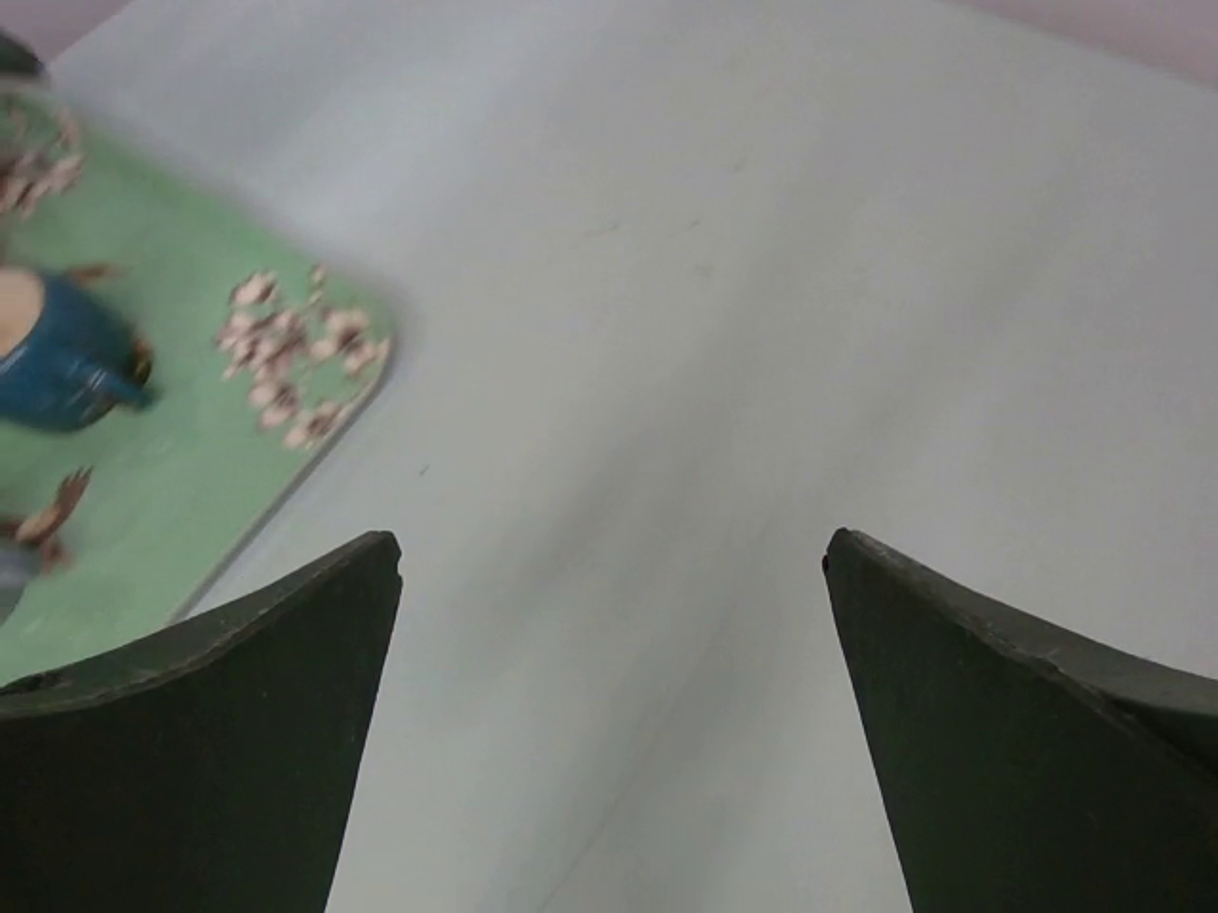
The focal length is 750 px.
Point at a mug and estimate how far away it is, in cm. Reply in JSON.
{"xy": [73, 362], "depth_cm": 39.2}
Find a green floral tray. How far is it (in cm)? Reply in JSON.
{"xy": [273, 347], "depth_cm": 43.3}
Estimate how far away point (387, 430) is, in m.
0.40
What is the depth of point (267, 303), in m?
0.45
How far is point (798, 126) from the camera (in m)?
0.46
